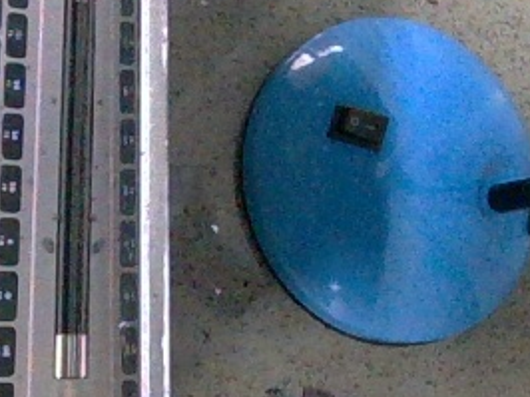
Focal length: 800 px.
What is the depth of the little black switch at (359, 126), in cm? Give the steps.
Physical size ≈ 2.0 cm
Opposite edges: (334, 118), (383, 135)
Size in pixels = √((383 − 334)² + (135 − 118)²) = 52 px
Distance from the camera = focal length × physical size ÷ size in pixels = 800 × 2.0 ÷ 52 = 30.8 cm
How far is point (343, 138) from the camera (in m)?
0.30
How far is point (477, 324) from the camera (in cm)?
35.0
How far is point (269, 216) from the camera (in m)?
0.31
